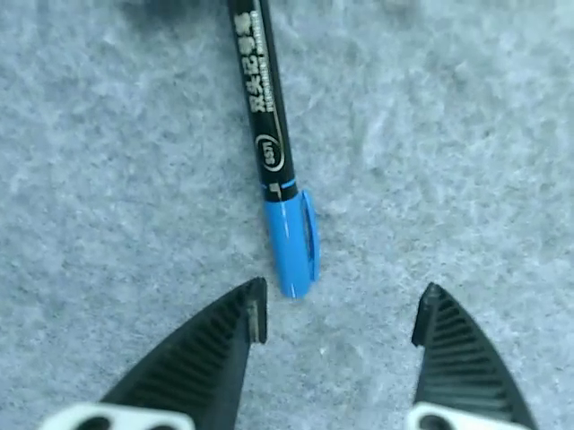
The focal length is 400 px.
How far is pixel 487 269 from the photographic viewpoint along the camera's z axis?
145 mm

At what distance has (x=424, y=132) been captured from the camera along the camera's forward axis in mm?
128

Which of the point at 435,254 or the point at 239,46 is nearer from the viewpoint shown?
the point at 239,46

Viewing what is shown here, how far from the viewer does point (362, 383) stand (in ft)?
0.537

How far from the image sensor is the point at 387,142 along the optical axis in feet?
0.425

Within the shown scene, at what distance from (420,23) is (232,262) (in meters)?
0.098

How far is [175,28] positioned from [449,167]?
95mm

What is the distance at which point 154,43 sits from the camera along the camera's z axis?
120 mm

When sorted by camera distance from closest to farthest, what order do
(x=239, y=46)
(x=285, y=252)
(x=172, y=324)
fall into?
(x=239, y=46)
(x=285, y=252)
(x=172, y=324)

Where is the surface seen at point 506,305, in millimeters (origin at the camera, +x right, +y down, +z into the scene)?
(77, 33, 150)

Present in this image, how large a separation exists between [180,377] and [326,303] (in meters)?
0.074

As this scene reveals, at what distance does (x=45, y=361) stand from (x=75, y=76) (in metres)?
0.112

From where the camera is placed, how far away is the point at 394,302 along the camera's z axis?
150 millimetres

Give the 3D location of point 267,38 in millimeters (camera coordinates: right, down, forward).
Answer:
(-8, -48, 109)

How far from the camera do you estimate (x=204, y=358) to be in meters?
0.092

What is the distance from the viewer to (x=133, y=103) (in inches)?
4.94

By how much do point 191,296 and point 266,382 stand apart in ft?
0.159

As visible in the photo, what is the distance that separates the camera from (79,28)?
0.118m

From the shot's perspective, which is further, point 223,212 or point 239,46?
point 223,212

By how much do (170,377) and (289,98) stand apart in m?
0.084

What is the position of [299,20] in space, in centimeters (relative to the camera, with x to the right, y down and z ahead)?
(0.0, -5.7, 11.8)

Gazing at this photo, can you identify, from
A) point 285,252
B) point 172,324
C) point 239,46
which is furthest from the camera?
point 172,324
